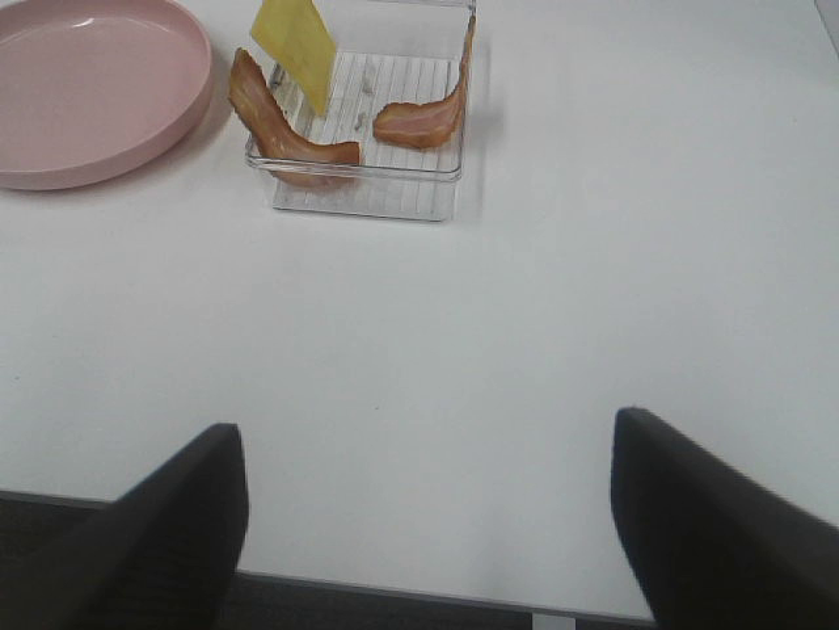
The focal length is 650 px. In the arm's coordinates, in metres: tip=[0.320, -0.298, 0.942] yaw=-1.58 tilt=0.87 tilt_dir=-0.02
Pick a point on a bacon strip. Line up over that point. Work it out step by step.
Bacon strip: pixel (414, 125)
Going straight down, the gripper lands at: (405, 578)
Gap right in the image ≈ 0.007 m
Gap up in the image ≈ 0.291 m
Image right, in the arm's axes = (cos(yaw), sin(yaw)) = (cos(-1.58), sin(-1.58)) = (-0.009, -1.000)
Image up, in the arm's axes = (-sin(yaw), cos(yaw)) = (1.000, -0.009)
Move = gap right · image right + gap up · image up = 0.007 · (-0.009, -1.000) + 0.291 · (1.000, -0.009) = (0.291, -0.010) m
Goal = tip + move = (0.320, -0.298) + (0.291, -0.010) = (0.611, -0.308) m
Distance to move = √(0.291² + (-0.010)²) = 0.291 m
Lined up already (within 0.02 m)? 0.291 ≥ 0.02, so no
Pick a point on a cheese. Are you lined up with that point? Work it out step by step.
Cheese: pixel (290, 32)
Going straight down, the gripper lands at: (405, 578)
Gap right in the image ≈ -0.079 m
Gap up in the image ≈ 0.343 m
Image right, in the arm's axes = (cos(yaw), sin(yaw)) = (cos(-1.58), sin(-1.58)) = (-0.009, -1.000)
Image up, in the arm's axes = (-sin(yaw), cos(yaw)) = (1.000, -0.009)
Move = gap right · image right + gap up · image up = -0.079 · (-0.009, -1.000) + 0.343 · (1.000, -0.009) = (0.344, 0.076) m
Goal = tip + move = (0.320, -0.298) + (0.344, 0.076) = (0.664, -0.222) m
Distance to move = √(0.344² + 0.076²) = 0.352 m
Lined up (within 0.02 m)? 0.352 ≥ 0.02, so no
